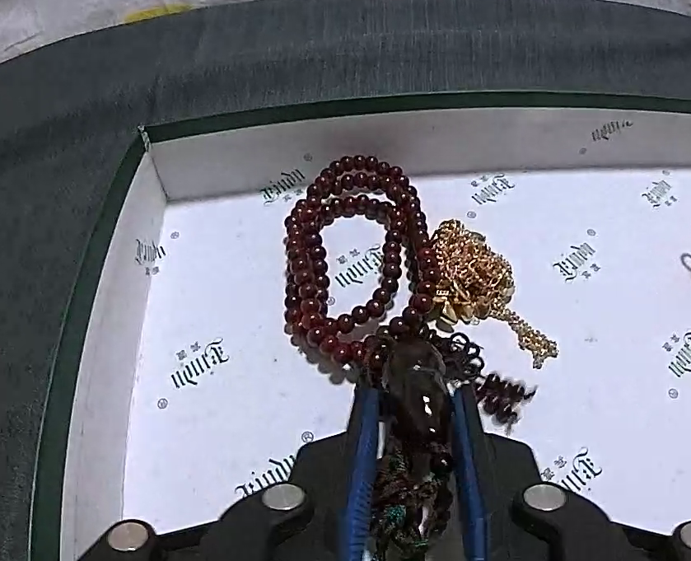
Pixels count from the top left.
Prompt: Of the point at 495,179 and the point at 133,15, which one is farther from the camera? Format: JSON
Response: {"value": "point at 133,15"}

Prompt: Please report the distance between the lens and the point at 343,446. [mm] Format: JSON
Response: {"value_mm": 95}

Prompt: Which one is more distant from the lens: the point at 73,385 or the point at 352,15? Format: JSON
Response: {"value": "point at 352,15"}

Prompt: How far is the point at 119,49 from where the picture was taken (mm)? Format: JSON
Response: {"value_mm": 319}

